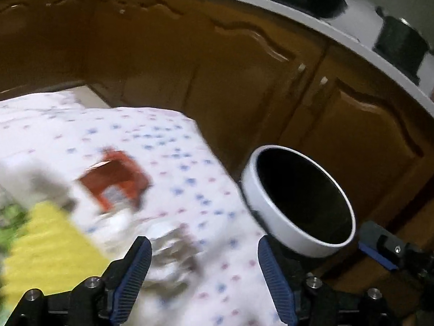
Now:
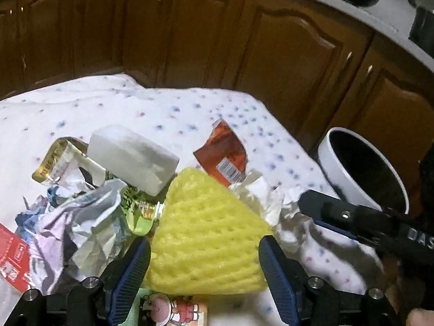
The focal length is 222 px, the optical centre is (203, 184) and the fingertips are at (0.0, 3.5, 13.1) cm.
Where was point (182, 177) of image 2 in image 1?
[34, 212]
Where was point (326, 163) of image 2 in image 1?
[248, 185]
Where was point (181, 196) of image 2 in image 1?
[29, 231]
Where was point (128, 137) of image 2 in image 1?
[24, 166]
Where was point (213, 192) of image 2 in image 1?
[57, 229]
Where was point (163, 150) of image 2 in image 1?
[55, 177]
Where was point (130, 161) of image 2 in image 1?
[19, 189]
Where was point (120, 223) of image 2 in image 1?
out of view
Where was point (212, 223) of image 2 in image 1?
[45, 260]
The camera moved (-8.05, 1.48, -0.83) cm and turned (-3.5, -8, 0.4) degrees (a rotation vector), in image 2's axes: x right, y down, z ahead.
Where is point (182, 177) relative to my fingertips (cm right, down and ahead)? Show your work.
Match in image 1: (34, 212)
Lens distortion: too large to triangulate
Depth by eye ≈ 13.3 cm
Right of the camera = (x − centre x) × depth ÷ focal length = (182 − 203) × 13.3 ÷ 222 = -1.3 cm
Down from the camera = (y − centre y) × depth ÷ focal length = (177 − 184) × 13.3 ÷ 222 = -0.4 cm
From the fingertips = (right, down, depth) − fingertips = (-1.3, -0.4, 13.3) − (0.0, 3.5, 13.1) = (-1.3, -3.9, 0.2) cm
Would the fingertips close on that exact spot? no
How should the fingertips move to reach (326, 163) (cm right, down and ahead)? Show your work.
Match in image 1: (248, 185)
Lens distortion: too large to triangulate
Depth by eye ≈ 28.7 cm
Right of the camera ≈ 18.0 cm
Down from the camera ≈ -3.1 cm
From the fingertips = (right, down, depth) − fingertips = (18.0, -3.1, 28.7) − (0.0, 3.5, 13.1) = (18.0, -6.6, 15.6) cm
Would the fingertips close on that exact spot? no
